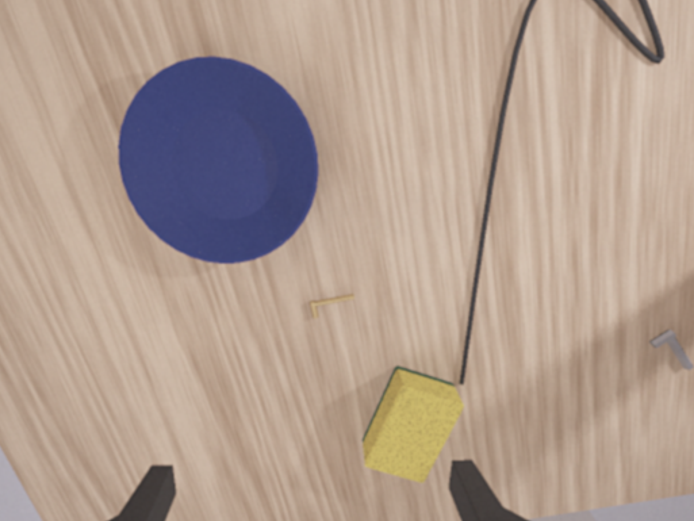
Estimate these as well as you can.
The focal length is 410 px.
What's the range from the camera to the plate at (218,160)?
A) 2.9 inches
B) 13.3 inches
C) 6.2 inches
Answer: B
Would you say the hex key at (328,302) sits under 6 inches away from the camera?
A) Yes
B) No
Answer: B
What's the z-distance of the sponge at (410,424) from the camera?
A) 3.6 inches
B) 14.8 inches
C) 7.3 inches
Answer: B
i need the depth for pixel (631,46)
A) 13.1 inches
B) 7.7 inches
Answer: A
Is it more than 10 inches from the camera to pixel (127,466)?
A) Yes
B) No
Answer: A
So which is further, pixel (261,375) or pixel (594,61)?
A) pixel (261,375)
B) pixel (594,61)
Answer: A
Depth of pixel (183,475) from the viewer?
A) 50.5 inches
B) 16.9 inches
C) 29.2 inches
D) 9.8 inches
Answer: B
